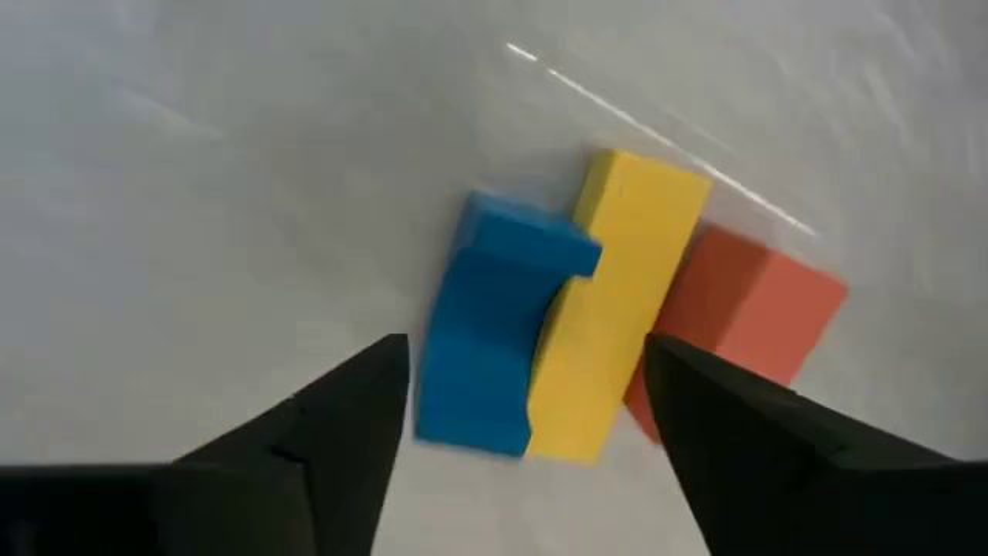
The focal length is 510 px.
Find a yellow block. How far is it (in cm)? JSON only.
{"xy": [639, 206], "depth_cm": 12.5}
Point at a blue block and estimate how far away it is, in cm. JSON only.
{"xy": [522, 247], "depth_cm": 12.3}
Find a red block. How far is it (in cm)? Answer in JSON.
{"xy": [752, 303], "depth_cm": 12.6}
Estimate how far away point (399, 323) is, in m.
0.141
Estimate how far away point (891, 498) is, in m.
0.050
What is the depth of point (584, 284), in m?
0.128
